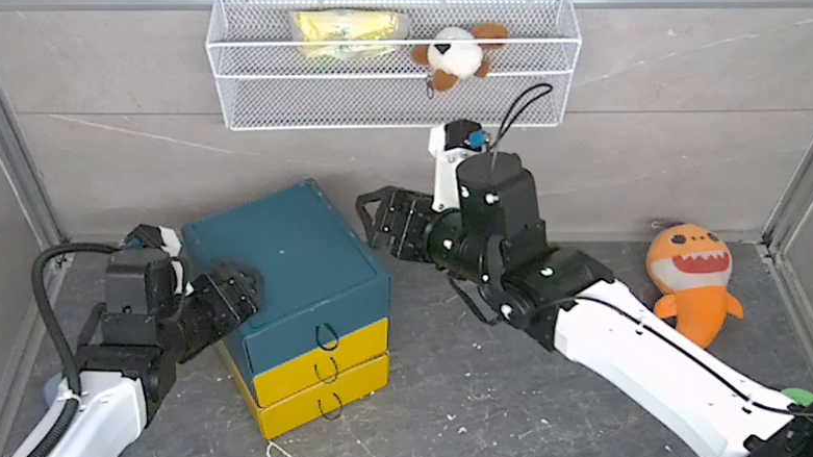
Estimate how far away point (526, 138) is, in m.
1.118
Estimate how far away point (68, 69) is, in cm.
103.2
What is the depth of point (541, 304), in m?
0.619
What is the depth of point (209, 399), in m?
1.050
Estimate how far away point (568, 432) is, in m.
1.011
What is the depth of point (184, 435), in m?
1.012
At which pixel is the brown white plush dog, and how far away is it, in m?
(453, 55), 0.872 m
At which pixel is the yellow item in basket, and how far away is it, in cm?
(321, 34), 85.5 cm
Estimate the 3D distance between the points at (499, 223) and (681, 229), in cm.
60.3
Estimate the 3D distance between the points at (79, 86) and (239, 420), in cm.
51.5
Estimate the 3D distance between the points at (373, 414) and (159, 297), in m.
0.409
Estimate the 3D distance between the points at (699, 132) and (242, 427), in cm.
78.1
